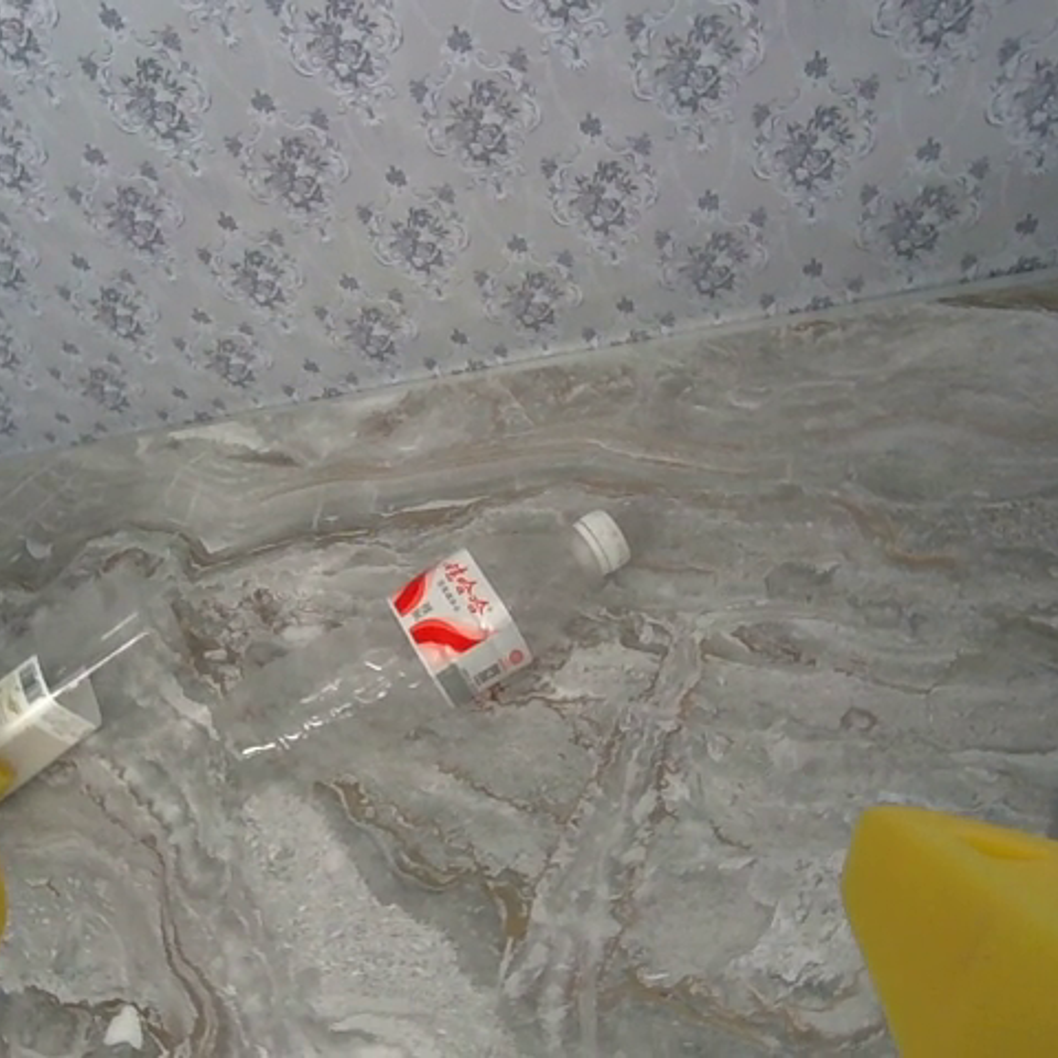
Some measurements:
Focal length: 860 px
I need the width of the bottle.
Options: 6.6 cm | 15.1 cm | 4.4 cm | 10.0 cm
6.6 cm
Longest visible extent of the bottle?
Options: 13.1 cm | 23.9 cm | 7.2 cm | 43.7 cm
23.9 cm
